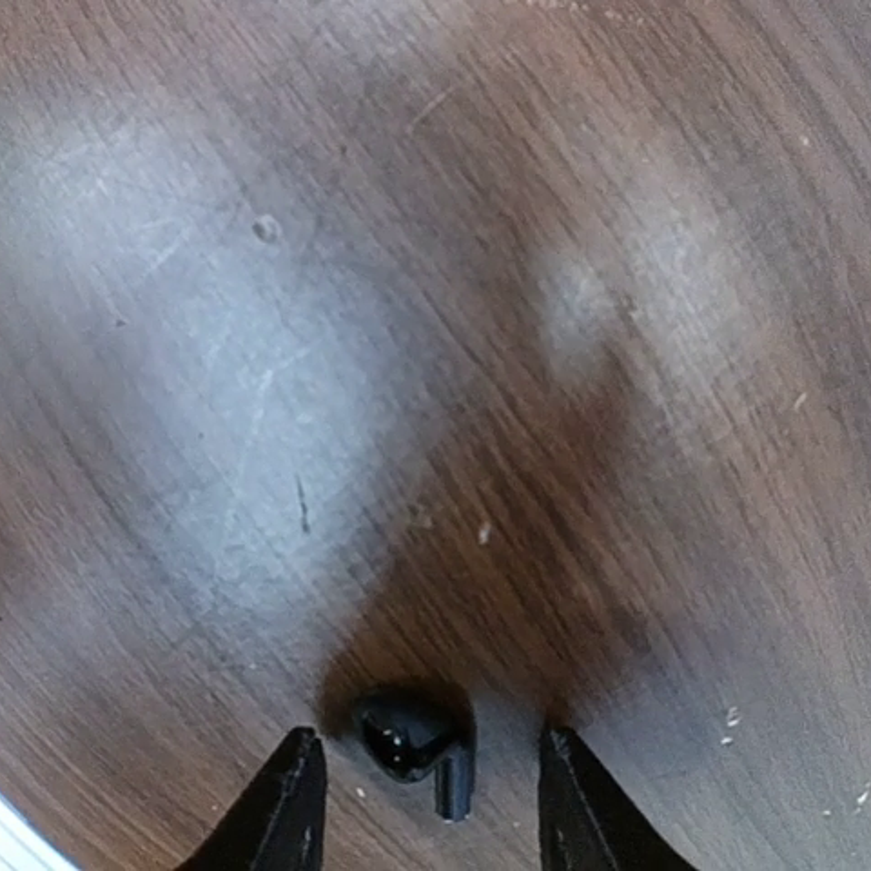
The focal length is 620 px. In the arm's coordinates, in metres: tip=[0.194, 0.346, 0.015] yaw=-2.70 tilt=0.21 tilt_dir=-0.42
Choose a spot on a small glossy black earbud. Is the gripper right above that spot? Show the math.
Small glossy black earbud: at (414, 735)
Going straight down, the gripper lands at: (430, 761)
Gap right in the image: about -0.002 m
Gap up in the image: about 0.007 m
Image right, in the arm's axes = (cos(yaw), sin(yaw)) = (cos(-2.70), sin(-2.70)) = (-0.904, -0.427)
Image up, in the arm's axes = (-sin(yaw), cos(yaw)) = (0.427, -0.904)
Move = gap right * image right + gap up * image up = -0.002 * (-0.904, -0.427) + 0.007 * (0.427, -0.904) = (0.005, -0.005) m
New position = tip + move = (0.194, 0.346) + (0.005, -0.005) = (0.199, 0.341) m
Distance to move = sqrt(0.005^2 + (-0.005)^2) = 0.007 m
Lined up (within 0.02 m)? 0.007 < 0.02, so yes
